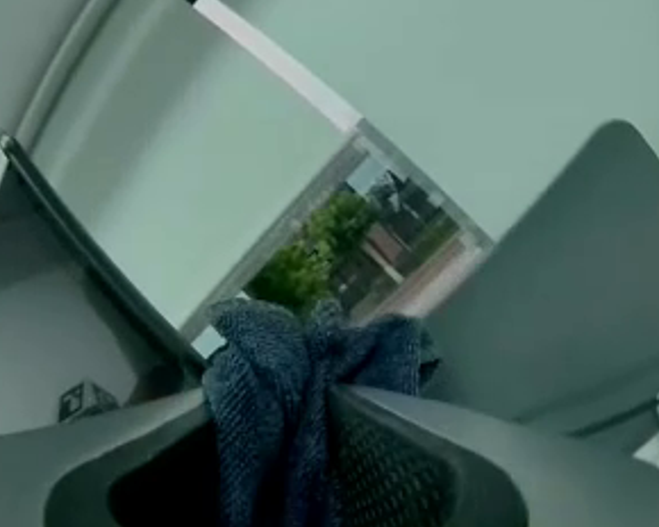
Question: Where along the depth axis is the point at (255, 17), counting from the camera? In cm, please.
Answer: 48.1 cm

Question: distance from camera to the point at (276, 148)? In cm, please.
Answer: 52.5 cm

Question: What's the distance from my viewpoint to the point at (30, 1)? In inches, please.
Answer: 15.7 in

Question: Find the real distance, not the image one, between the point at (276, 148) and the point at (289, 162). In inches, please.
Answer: 1.3 in

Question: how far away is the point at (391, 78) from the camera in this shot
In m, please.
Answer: 0.472 m

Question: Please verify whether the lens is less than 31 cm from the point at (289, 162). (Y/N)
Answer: N

